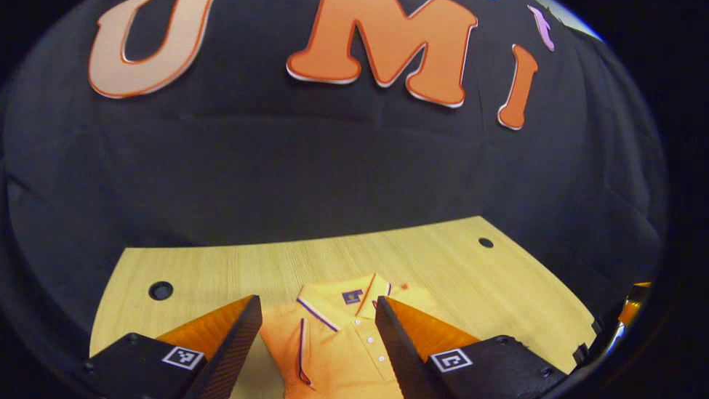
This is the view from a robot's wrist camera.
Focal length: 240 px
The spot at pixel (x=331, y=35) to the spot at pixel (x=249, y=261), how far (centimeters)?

54.0 cm

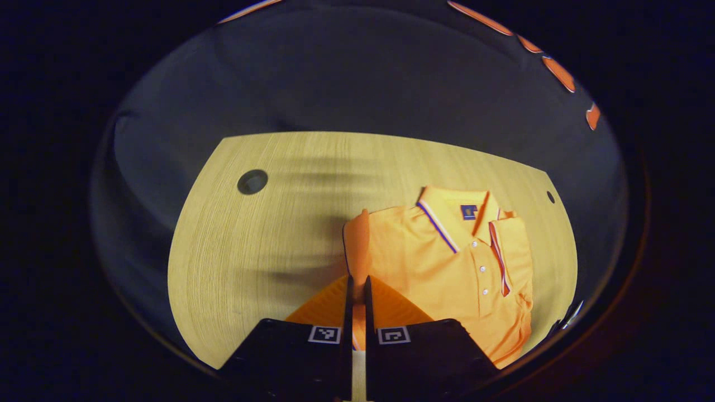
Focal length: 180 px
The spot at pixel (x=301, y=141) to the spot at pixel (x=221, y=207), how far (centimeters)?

22.0 cm

